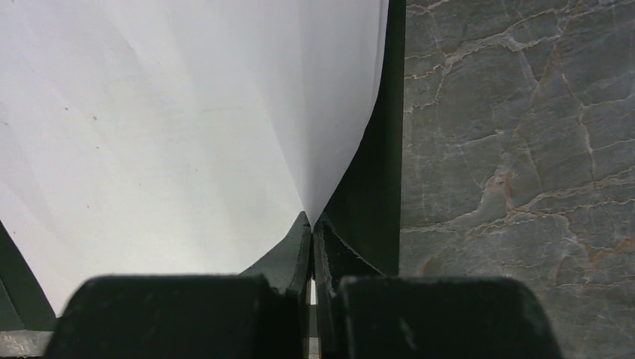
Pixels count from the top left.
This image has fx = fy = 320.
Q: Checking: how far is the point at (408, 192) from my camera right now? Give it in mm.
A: 154 millimeters
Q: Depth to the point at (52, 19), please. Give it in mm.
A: 141 millimeters
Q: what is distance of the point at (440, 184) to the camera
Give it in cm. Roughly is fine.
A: 15 centimeters
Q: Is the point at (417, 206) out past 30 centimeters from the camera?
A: nope
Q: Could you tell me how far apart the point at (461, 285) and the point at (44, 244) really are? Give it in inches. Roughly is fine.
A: 9 inches
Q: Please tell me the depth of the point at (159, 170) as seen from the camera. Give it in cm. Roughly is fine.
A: 16 centimeters
